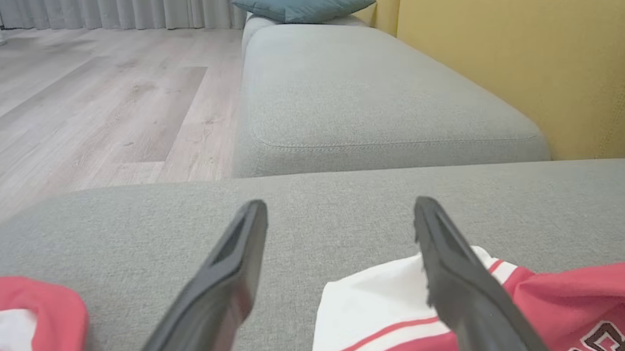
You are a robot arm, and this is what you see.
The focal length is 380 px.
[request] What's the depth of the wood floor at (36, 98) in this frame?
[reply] The wood floor at (36, 98) has a depth from the camera of 1.774 meters.
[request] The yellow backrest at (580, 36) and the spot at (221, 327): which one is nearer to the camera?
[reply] Comparing the yellow backrest at (580, 36) and the spot at (221, 327), the smaller distance from the camera belongs to the spot at (221, 327).
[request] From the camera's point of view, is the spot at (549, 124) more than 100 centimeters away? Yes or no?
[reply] no
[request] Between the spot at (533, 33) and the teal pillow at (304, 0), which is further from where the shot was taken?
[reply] In this photo, of the teal pillow at (304, 0) and the spot at (533, 33), the more distant one is the teal pillow at (304, 0).
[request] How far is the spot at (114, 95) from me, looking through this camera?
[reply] In this image, the depth of the spot at (114, 95) is roughly 1.822 meters.
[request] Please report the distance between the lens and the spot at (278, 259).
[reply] The depth of the spot at (278, 259) is 0.301 meters.
